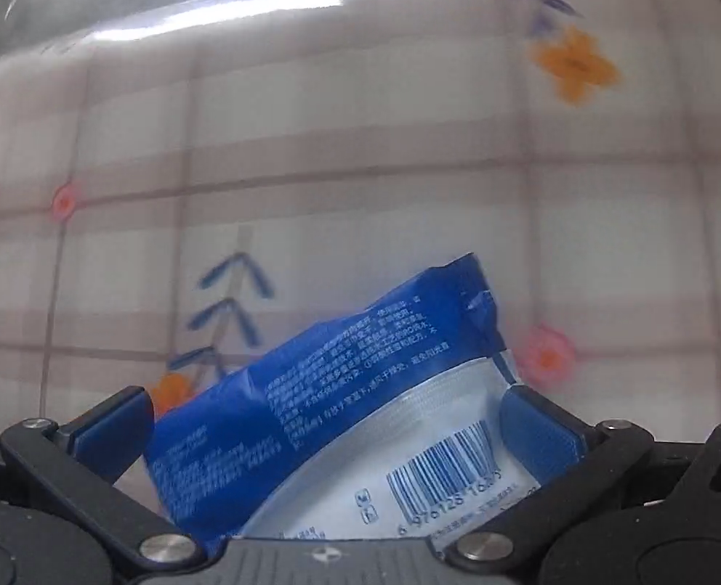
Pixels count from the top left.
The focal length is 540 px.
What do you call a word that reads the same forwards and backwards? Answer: A word that reads the same in both directions is called a palindrome.
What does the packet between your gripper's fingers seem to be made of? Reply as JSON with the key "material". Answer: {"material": "plastic film"}
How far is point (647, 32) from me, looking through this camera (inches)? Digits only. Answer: 7.4
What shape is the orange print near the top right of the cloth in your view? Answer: A flower with rounded petals
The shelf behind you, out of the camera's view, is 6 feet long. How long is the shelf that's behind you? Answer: 6 feet
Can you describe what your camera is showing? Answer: A blue and white packet with printed text and a barcode sits between two black gripper fingers with blue pads, over a checked, flower-patterned cover.
